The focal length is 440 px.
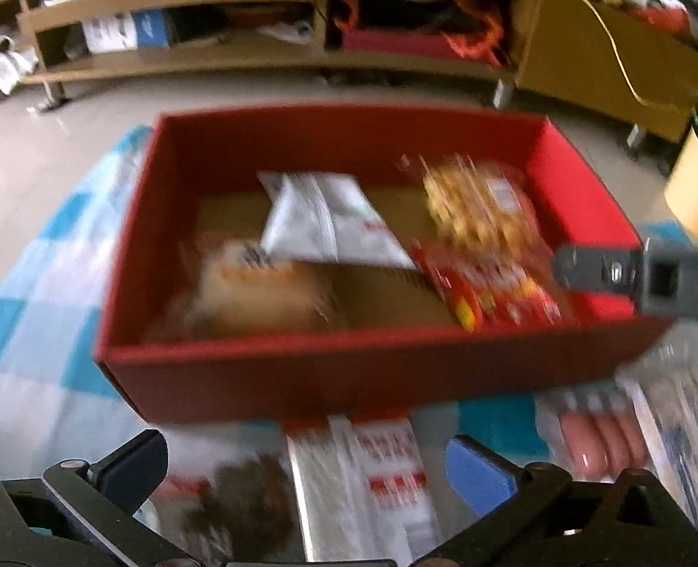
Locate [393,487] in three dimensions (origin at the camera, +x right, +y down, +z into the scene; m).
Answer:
(0.022, 0.094, 0.192)

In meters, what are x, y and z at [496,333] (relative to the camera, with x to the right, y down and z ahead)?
(0.060, 0.019, 0.172)

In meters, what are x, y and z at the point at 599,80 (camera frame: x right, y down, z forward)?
(0.522, -0.433, 0.745)

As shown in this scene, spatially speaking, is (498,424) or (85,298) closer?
(498,424)

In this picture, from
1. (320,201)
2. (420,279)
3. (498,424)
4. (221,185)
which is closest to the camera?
(498,424)

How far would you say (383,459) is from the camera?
19.9 cm

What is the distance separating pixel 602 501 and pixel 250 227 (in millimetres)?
259

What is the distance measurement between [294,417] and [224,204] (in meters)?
0.166

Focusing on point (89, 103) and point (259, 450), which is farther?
point (89, 103)

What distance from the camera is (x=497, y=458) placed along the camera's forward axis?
0.348 ft

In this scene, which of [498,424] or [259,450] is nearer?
[259,450]

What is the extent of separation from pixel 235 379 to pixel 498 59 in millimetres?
924

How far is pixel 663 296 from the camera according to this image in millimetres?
106

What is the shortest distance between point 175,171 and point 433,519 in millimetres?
257

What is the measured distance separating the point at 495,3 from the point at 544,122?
2.461 feet

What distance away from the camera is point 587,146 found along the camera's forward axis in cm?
94.1

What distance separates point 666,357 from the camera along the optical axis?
257mm

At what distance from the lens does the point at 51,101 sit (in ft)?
3.005

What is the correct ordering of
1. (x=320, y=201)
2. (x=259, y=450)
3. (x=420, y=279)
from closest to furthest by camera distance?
(x=259, y=450) → (x=320, y=201) → (x=420, y=279)

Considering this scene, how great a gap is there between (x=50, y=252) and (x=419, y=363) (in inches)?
10.50

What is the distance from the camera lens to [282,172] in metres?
0.308

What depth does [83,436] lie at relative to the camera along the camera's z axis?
19.1 centimetres

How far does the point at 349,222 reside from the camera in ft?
0.740
